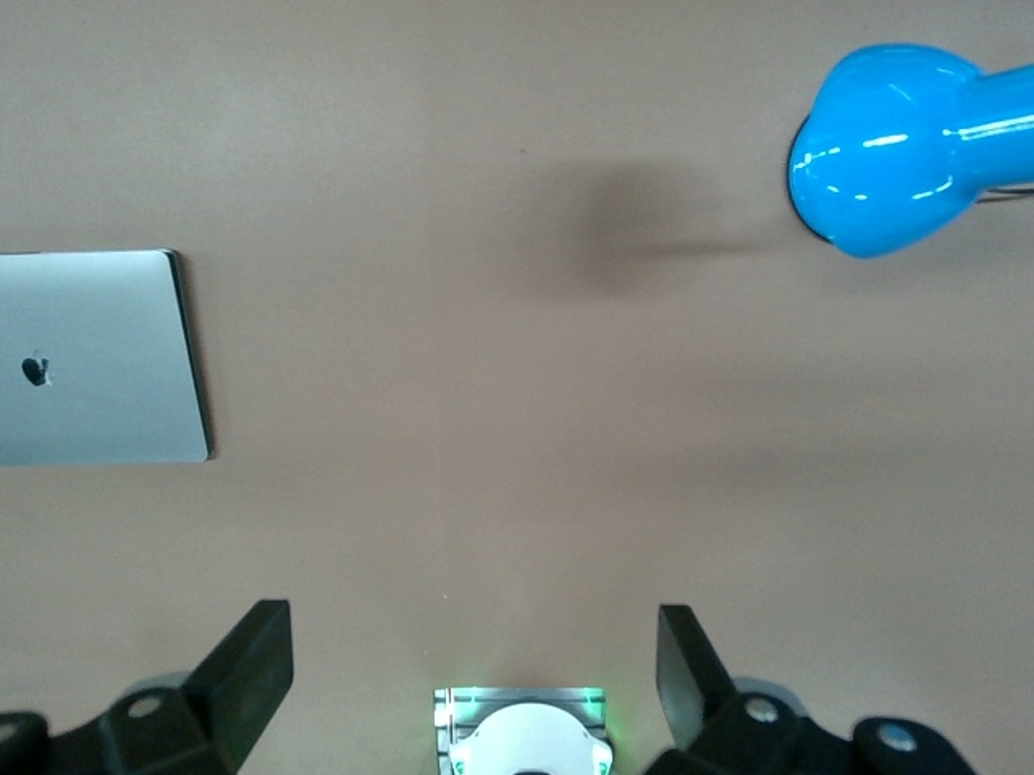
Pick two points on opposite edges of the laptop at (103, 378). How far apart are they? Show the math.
Real size: about 21.2 cm
Endpoints: (101, 253), (105, 463)
Apparent size = sqrt((105 - 101)^2 + (463 - 253)^2) = 210 px
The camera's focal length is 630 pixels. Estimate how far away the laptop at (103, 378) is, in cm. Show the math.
Depth = focal length * real size / apparent size = 630 * 21.2 / 210 = 63.6 cm
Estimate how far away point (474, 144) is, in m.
0.562
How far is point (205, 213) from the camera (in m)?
0.578
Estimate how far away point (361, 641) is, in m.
0.698
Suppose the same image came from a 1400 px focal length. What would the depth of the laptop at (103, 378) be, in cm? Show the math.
Depth = focal length * real size / apparent size = 1400 * 21.2 / 210 = 141.3 cm
